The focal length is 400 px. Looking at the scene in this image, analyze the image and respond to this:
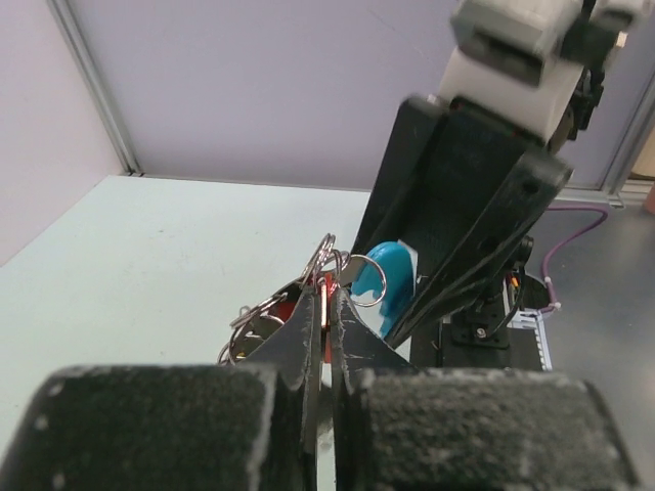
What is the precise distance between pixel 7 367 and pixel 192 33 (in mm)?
628

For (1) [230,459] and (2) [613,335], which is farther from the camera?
(2) [613,335]

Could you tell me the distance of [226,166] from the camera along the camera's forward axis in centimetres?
92.7

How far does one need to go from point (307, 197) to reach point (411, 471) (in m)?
0.780

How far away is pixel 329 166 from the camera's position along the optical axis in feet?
2.838

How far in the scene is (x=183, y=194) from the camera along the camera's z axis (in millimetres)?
837

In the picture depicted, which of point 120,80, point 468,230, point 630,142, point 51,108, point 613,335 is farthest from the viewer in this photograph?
point 120,80

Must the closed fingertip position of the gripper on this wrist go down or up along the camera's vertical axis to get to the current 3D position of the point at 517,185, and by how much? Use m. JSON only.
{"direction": "up", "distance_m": 0.046}

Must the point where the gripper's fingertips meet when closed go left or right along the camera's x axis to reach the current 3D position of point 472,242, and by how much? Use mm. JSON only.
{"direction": "right", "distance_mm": 72}

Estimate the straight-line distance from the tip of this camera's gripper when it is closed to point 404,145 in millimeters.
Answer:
101

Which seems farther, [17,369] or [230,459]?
[17,369]

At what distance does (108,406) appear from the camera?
0.033 meters

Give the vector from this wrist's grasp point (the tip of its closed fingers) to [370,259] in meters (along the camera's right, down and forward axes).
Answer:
(0.021, -0.013, 0.038)

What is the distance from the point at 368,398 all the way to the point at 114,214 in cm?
87.9

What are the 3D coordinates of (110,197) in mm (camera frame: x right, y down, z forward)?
(-469, -107, 842)

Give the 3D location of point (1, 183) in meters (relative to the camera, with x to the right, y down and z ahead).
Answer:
(-0.568, -0.112, 0.683)

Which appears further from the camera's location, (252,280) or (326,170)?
(326,170)

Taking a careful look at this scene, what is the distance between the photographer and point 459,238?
0.751 feet

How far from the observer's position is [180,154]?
0.938 metres

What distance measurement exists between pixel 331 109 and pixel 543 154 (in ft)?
2.139

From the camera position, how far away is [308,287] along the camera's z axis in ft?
0.485

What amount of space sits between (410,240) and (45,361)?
54.5 cm

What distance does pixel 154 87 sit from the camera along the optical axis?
0.837m

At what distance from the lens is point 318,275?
0.158m

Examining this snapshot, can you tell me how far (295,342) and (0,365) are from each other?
0.633 m

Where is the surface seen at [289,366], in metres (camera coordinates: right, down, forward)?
(-0.008, 0.023, 0.079)

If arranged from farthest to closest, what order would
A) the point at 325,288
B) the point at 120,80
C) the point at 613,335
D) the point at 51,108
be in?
the point at 120,80, the point at 51,108, the point at 613,335, the point at 325,288
